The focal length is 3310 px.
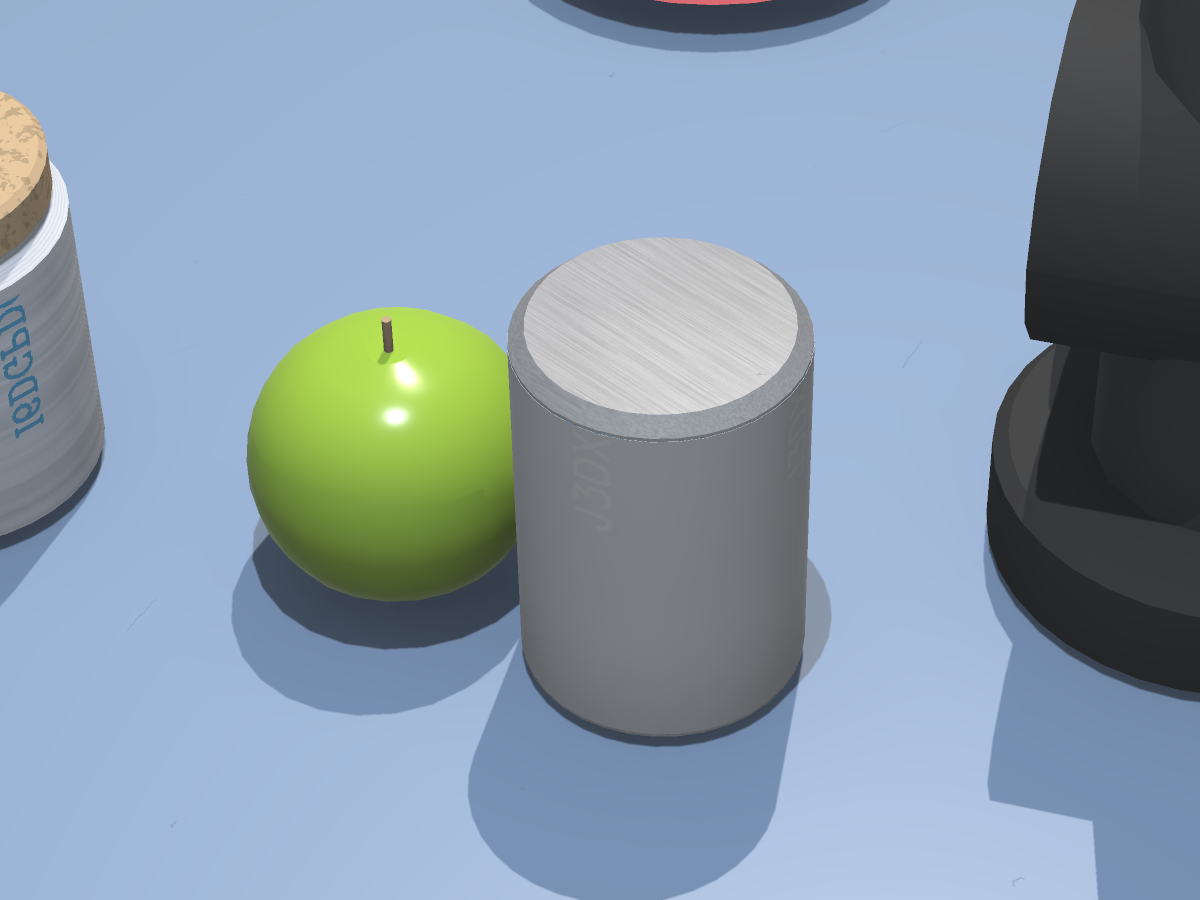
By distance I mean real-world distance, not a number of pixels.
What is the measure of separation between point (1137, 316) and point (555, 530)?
0.15 metres

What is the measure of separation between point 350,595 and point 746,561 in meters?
0.12

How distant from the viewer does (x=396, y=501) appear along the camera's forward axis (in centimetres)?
83.5

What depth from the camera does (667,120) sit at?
3.407 feet

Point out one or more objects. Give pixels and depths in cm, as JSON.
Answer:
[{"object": "can", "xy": [661, 483], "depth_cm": 78.1}]

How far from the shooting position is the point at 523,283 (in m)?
0.98

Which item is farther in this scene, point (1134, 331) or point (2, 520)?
point (2, 520)

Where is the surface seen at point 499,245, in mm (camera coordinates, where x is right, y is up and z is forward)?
(-30, 61, 994)

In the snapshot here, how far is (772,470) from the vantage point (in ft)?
2.60

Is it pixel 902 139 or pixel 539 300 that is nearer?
pixel 539 300

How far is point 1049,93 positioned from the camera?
1.04m

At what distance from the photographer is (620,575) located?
31.62 inches

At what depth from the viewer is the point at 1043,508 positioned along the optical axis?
854mm

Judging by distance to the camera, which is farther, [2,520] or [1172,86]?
[2,520]

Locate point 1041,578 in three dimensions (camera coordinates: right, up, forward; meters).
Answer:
(0.114, -0.033, 0.857)

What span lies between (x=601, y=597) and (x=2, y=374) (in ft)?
0.57

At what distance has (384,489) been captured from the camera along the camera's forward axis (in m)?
0.83

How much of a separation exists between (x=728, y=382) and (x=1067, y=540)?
11.8 centimetres
